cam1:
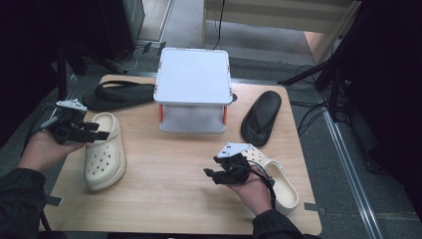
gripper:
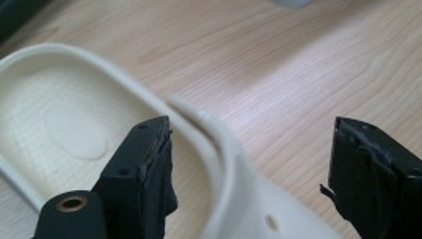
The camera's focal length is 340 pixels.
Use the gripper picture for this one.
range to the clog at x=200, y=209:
21 cm
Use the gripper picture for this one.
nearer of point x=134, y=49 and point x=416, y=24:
point x=134, y=49
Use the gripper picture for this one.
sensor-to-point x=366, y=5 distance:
29 cm
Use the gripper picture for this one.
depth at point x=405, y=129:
25 cm
